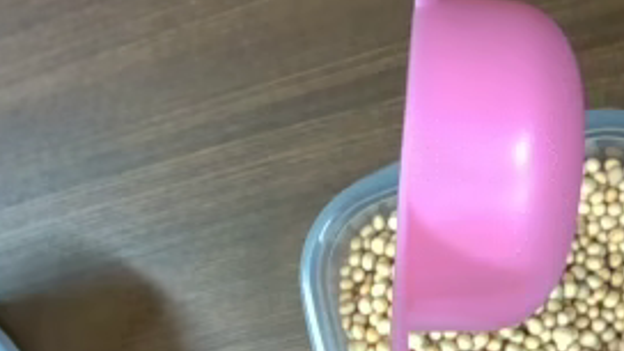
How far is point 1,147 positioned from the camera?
0.425 m

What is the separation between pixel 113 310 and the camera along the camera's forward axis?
39.0 cm

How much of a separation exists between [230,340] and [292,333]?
0.104 feet

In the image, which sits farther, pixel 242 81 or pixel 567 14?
pixel 242 81

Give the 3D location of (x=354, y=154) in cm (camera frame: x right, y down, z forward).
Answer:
(2.2, -1.0, 36.8)

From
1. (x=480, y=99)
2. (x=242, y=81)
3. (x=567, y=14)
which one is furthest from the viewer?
(x=242, y=81)

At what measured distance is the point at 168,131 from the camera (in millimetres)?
398

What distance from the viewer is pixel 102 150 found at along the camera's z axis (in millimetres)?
408

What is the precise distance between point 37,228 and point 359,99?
0.601 ft

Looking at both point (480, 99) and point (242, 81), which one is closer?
point (480, 99)

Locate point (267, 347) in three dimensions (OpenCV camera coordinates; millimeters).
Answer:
(-21, 84, 364)

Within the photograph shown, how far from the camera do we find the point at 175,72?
40.3 cm

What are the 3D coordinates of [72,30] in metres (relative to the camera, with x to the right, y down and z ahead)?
(-0.126, -0.077, 0.425)

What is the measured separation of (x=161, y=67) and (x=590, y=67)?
0.218 m

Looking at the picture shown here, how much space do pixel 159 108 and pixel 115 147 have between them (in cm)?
3.1

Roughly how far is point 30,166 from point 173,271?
101 millimetres

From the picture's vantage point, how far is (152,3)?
0.414m

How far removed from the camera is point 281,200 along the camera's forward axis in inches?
14.75

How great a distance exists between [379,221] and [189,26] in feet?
0.552

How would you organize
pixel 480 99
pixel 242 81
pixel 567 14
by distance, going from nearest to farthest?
pixel 480 99 < pixel 567 14 < pixel 242 81

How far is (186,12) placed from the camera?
0.408 metres

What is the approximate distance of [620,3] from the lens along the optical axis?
343mm
